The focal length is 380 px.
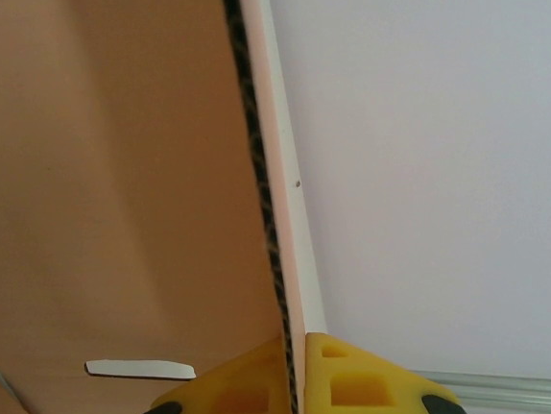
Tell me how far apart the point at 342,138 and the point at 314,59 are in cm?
9.3

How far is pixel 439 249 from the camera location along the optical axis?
1.482 ft

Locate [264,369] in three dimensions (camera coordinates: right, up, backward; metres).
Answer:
(-0.002, -0.032, -0.075)

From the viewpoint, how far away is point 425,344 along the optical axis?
1.699 ft

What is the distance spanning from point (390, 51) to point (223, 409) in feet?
1.278

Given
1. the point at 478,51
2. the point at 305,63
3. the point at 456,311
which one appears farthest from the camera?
the point at 456,311

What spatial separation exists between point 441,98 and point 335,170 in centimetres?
13.9

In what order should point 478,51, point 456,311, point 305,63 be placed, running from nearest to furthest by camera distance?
1. point 478,51
2. point 305,63
3. point 456,311

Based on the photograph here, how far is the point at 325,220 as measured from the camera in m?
0.486

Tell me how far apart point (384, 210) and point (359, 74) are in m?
0.162

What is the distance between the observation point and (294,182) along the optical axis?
17.79 inches

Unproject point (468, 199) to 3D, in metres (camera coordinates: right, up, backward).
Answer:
(0.219, 0.009, -0.416)

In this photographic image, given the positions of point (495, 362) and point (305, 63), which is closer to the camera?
point (305, 63)

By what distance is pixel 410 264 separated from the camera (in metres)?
0.473

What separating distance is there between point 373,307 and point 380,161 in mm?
214

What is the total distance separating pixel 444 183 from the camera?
418 millimetres

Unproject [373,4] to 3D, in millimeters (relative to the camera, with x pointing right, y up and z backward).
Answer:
(97, 200, -367)

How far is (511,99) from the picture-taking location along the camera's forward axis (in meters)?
0.362

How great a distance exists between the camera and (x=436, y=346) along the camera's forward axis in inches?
20.24

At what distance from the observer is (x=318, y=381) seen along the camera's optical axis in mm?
68

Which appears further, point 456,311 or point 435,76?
point 456,311

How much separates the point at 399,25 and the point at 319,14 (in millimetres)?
83

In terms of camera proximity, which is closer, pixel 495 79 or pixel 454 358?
pixel 495 79
